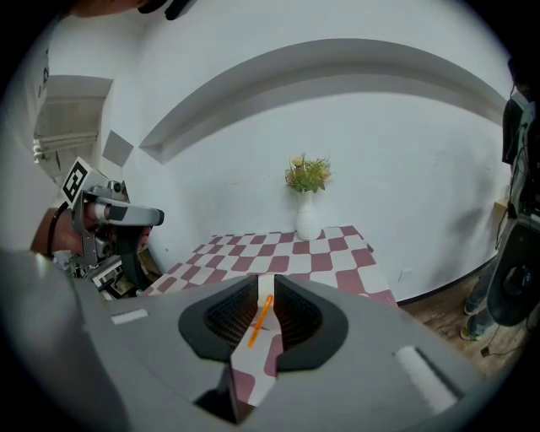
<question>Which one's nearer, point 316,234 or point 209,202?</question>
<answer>Point 316,234</answer>
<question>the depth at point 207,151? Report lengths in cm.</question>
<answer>Around 61.4 cm</answer>
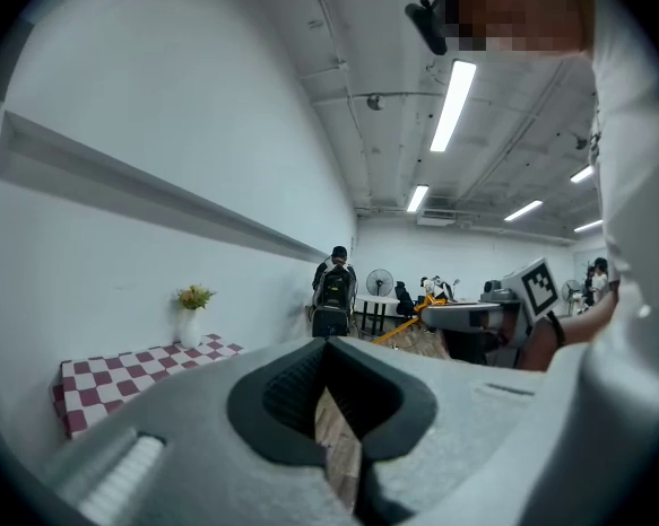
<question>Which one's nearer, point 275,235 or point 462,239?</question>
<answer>Point 275,235</answer>
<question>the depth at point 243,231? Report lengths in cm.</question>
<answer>Around 110.9 cm</answer>
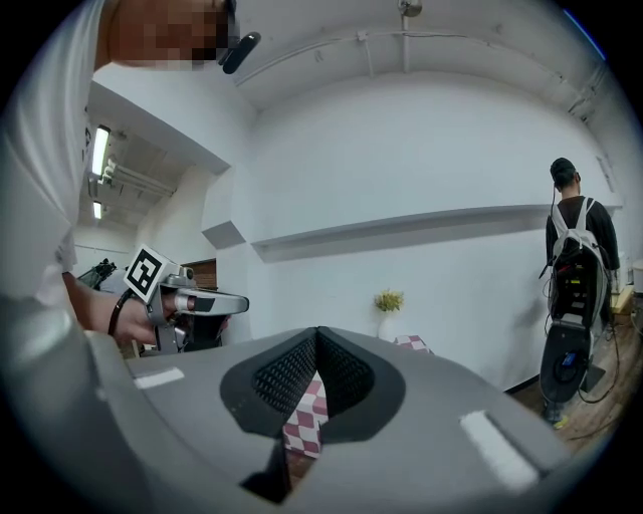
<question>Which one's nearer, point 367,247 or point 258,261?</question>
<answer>Point 367,247</answer>
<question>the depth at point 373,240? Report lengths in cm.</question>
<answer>Around 97.3 cm</answer>
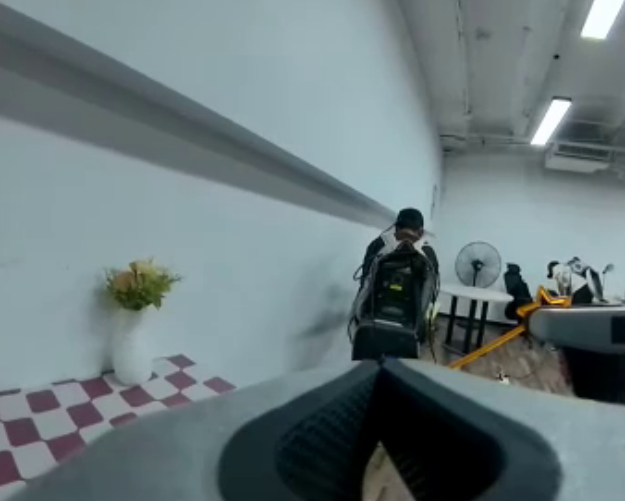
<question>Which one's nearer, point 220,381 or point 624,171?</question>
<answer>Point 220,381</answer>
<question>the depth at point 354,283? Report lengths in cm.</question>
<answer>Around 208.2 cm</answer>
